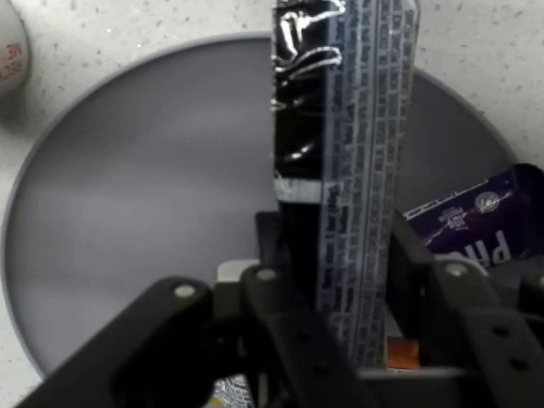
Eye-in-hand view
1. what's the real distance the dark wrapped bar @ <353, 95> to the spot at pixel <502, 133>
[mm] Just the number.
151
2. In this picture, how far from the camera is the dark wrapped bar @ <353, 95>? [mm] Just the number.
132
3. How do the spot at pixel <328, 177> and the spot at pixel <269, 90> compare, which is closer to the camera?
spot at pixel <328, 177>
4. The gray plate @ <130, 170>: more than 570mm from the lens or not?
no
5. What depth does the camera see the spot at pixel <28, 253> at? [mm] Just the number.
273
